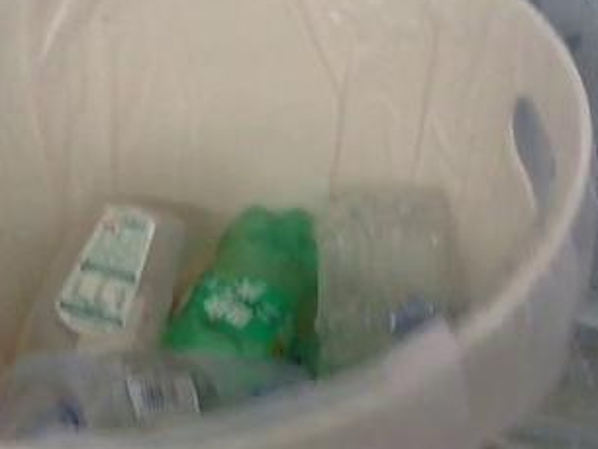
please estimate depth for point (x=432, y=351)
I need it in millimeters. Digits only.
171
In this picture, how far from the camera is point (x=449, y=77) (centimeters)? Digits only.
32.8
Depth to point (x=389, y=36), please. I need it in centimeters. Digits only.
34.5
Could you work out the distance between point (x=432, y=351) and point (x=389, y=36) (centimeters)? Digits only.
20.6
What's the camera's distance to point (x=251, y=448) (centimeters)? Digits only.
15.9
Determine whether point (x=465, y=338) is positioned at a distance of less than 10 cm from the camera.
No
